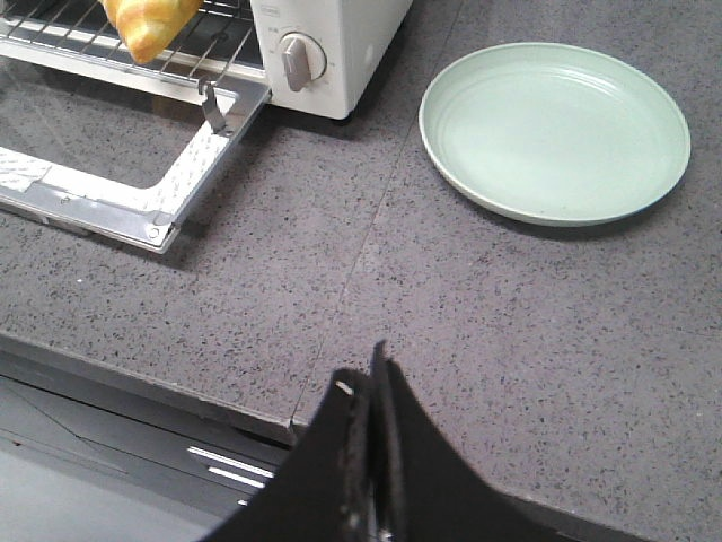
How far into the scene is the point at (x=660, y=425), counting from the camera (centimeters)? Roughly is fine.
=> 31 centimeters
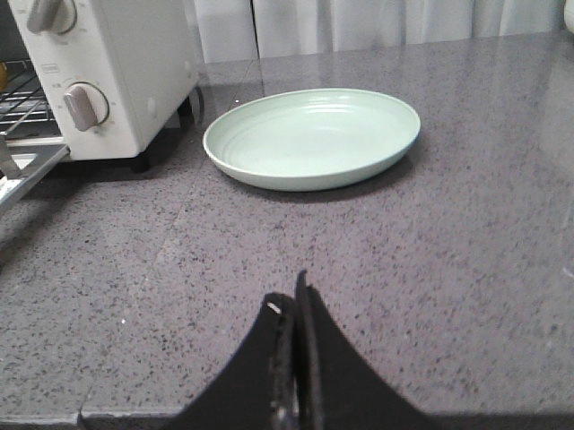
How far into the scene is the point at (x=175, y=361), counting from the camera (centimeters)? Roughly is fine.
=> 23 centimeters
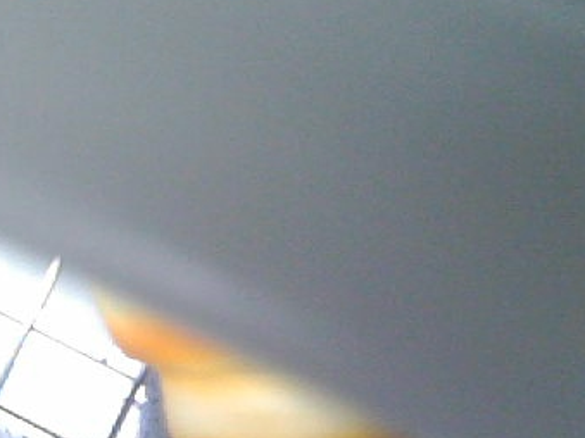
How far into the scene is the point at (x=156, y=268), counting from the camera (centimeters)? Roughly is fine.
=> 16 centimeters
